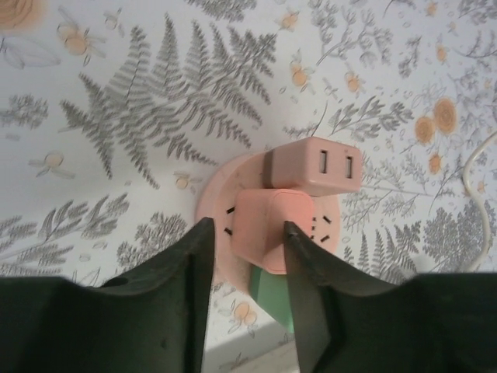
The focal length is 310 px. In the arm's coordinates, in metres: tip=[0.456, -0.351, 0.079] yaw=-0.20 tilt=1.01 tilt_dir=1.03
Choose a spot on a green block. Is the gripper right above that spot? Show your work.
Green block: pixel (268, 287)
Going straight down, the gripper lands at: (223, 221)
Gap right in the picture ≈ 0.018 m
Gap up in the picture ≈ -0.035 m
Picture right, in the arm's axes = (cos(yaw), sin(yaw)) = (cos(-0.20), sin(-0.20)) = (0.980, -0.199)
Picture up, in the arm's axes = (-sin(yaw), cos(yaw)) = (0.199, 0.980)
Move = gap right × picture right + gap up × picture up = 0.018 × (0.980, -0.199) + (-0.035) × (0.199, 0.980) = (0.011, -0.038) m
Goal = tip + move = (0.456, -0.351) + (0.011, -0.038) = (0.467, -0.389) m
Length of the move = √(0.011² + (-0.038)²) = 0.040 m
Lined up (within 0.02 m)? 0.040 ≥ 0.02, so no
